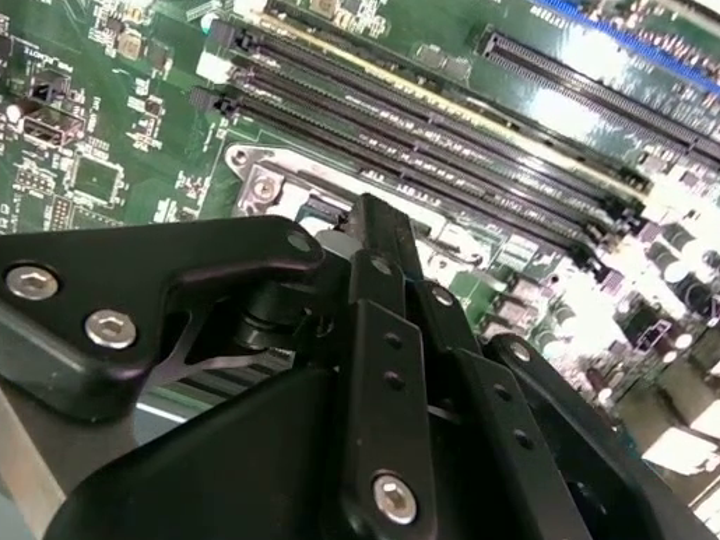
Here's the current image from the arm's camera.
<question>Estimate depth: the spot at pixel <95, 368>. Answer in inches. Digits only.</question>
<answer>2.6</answer>
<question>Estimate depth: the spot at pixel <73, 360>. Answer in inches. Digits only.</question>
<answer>2.5</answer>
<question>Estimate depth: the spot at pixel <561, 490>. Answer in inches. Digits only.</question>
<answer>3.1</answer>
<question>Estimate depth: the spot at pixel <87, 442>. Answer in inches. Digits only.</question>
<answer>2.7</answer>
